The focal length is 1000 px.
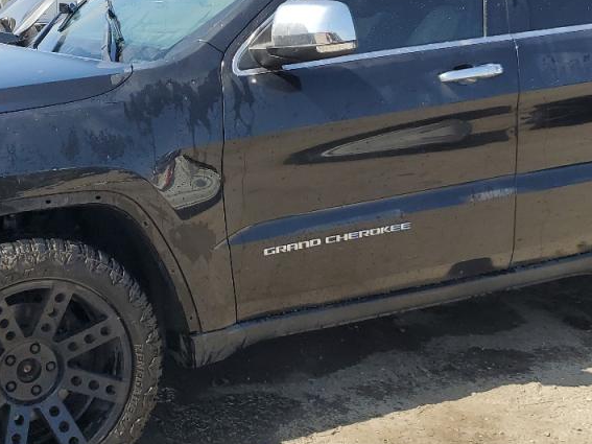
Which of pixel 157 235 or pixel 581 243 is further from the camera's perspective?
pixel 581 243

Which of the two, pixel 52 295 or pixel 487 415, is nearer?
pixel 52 295

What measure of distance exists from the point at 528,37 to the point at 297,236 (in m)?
1.28

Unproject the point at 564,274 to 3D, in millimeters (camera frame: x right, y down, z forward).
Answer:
(1108, 214, 4230)

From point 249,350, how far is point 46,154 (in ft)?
5.95

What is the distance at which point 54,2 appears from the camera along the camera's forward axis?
28.2ft

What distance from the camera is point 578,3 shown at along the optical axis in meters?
4.13

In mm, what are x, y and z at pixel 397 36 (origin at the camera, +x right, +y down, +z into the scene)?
(374, -690, 3719)

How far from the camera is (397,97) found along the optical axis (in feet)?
11.9

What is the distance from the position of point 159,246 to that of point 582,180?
1.82 metres

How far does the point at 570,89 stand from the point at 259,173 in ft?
4.59

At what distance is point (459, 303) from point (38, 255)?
2.72 meters

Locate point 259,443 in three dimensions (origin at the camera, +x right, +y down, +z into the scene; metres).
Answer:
(-0.14, 0.81, 3.69)

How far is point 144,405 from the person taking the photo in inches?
131

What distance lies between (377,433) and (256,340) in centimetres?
61

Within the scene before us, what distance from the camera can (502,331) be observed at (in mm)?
4801

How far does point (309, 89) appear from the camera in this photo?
3474 millimetres

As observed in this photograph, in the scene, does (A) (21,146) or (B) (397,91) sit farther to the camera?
(B) (397,91)

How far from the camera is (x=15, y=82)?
3.19m

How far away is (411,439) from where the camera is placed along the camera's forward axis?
3744 mm

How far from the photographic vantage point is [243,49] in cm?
341
